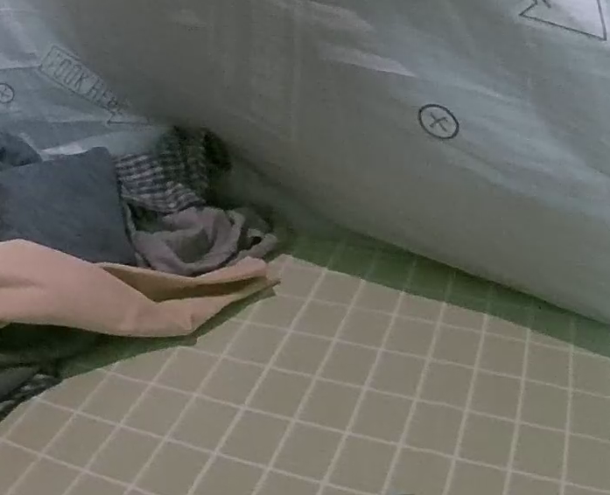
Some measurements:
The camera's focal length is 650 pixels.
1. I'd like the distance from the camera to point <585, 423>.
about 42.9 centimeters
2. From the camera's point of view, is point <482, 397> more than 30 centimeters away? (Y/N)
Y
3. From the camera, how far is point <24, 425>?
about 43.7 centimeters
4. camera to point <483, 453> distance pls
about 41.0 centimeters
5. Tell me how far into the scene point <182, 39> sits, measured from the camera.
about 53.4 centimeters
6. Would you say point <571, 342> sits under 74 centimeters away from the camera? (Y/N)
Y
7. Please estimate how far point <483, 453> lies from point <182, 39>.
about 40.3 centimeters
